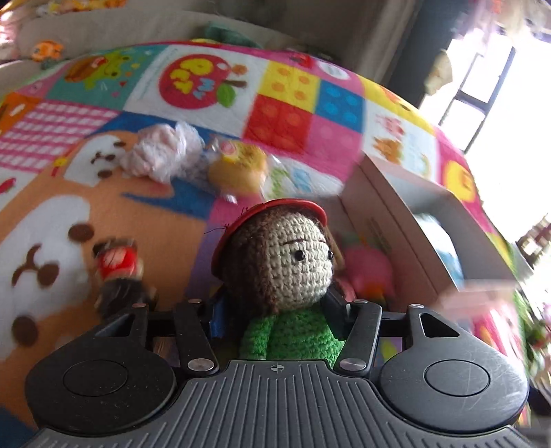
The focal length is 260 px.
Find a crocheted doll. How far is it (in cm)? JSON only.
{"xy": [272, 258], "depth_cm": 11.4}
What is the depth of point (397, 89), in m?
0.86
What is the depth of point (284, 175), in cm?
31.1
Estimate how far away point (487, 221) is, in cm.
46.4
